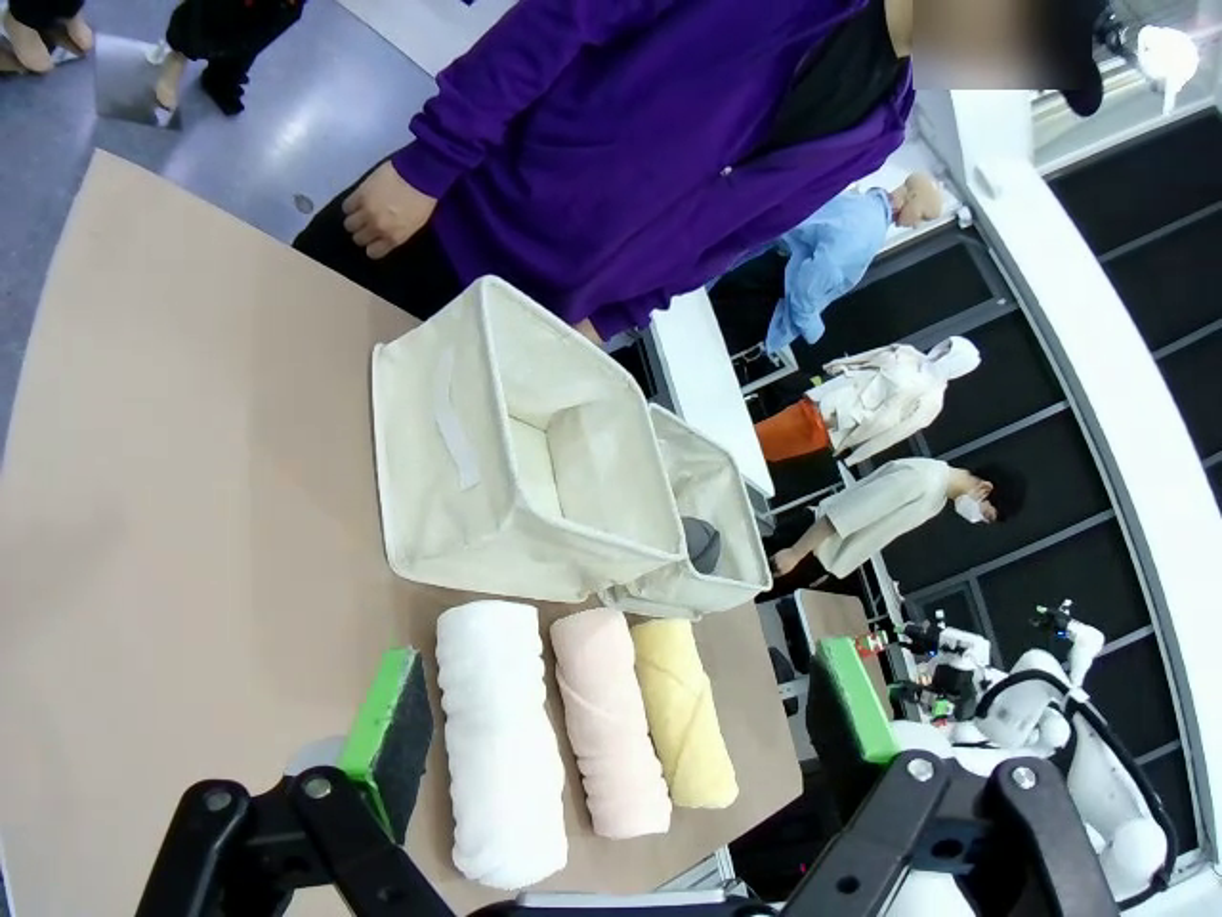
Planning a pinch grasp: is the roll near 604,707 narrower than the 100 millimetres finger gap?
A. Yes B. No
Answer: A. Yes
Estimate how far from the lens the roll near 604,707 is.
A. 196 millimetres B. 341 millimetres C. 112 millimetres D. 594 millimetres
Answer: D. 594 millimetres
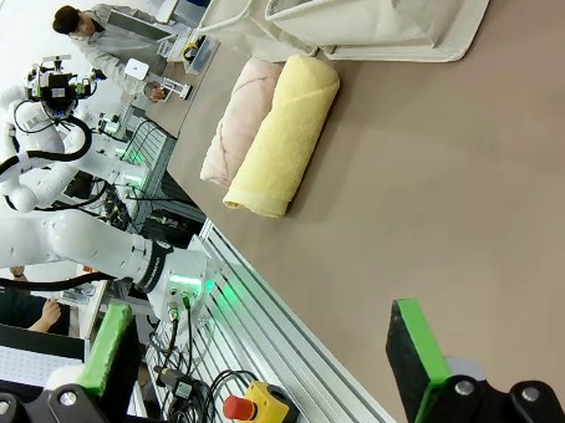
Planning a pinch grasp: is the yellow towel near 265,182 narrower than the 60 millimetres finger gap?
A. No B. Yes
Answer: A. No
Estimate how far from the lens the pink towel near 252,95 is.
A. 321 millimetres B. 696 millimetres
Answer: B. 696 millimetres
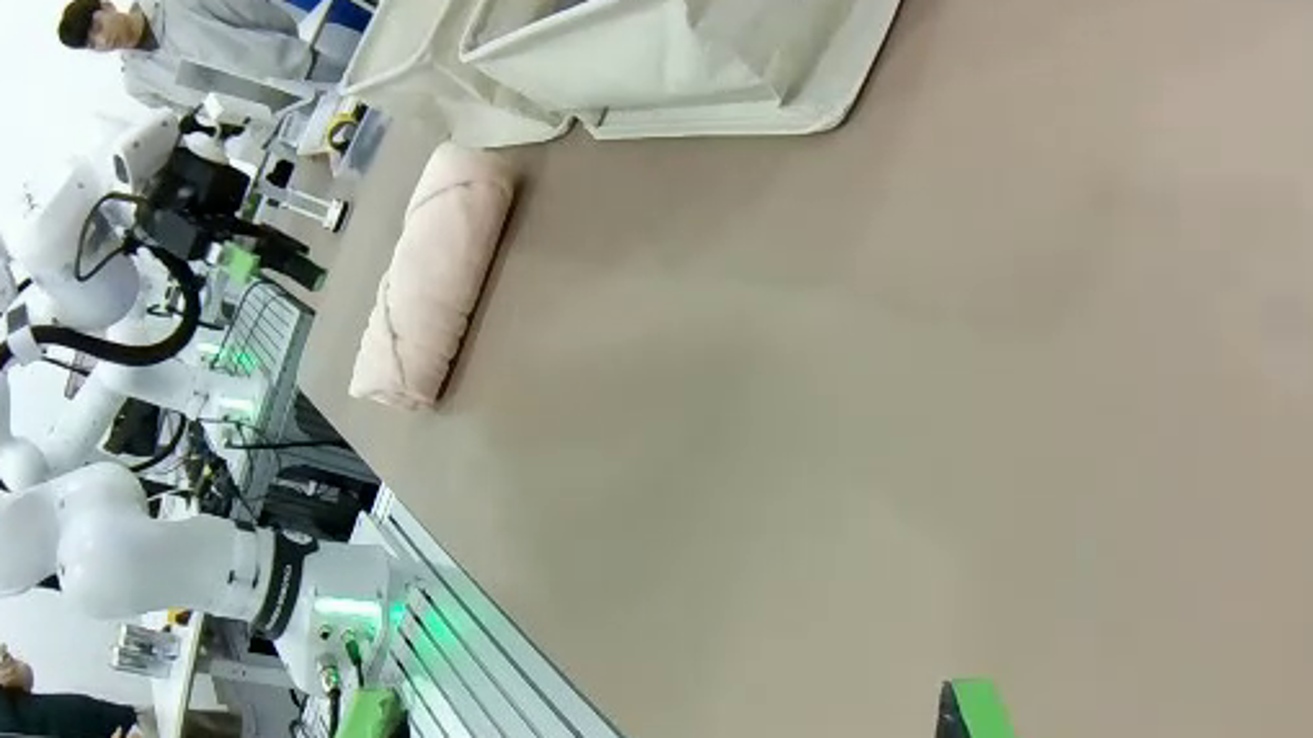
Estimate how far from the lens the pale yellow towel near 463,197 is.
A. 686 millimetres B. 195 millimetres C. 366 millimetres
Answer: A. 686 millimetres
